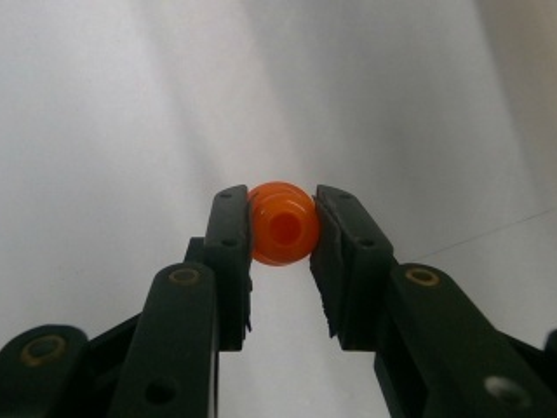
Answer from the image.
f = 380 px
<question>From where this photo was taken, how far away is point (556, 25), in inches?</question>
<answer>8</answer>
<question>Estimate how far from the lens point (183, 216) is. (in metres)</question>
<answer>0.19</answer>
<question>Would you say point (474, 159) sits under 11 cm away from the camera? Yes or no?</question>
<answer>No.</answer>
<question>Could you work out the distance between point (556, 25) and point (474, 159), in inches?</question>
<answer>3</answer>
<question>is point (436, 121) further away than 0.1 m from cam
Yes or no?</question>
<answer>Yes.</answer>
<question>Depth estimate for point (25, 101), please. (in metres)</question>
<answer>0.18</answer>
